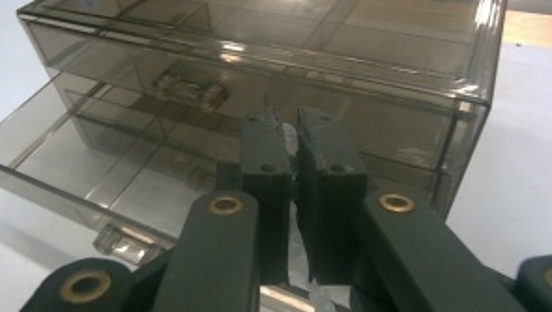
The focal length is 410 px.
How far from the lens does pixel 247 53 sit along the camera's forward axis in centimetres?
16.7

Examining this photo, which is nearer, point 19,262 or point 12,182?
point 12,182

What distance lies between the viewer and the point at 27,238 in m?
0.234

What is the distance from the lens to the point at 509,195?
237mm

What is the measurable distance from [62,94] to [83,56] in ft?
0.152

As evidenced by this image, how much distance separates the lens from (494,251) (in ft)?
0.698

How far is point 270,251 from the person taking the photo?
85 mm

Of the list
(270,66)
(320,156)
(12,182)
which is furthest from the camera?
(12,182)

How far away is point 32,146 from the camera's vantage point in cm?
22.8

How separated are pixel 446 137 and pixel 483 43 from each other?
45mm

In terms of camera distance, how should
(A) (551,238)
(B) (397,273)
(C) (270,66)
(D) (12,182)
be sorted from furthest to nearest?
(A) (551,238)
(D) (12,182)
(C) (270,66)
(B) (397,273)

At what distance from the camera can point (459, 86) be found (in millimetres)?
141

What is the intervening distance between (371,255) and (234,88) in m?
0.118

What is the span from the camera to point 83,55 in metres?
0.205

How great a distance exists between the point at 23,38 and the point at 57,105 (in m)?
0.234

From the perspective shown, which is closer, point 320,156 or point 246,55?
point 320,156

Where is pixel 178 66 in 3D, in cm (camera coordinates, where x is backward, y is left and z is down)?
(-18.0, 4.4, -4.0)

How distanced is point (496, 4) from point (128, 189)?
22.3cm

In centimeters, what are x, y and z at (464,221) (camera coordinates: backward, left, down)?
(-22.6, -10.2, 3.5)

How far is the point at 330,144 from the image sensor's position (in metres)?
0.089

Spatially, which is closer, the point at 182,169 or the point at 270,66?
the point at 270,66

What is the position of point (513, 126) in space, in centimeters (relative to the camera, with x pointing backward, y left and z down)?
(-27.5, -15.7, -2.0)

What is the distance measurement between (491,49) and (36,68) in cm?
37.4
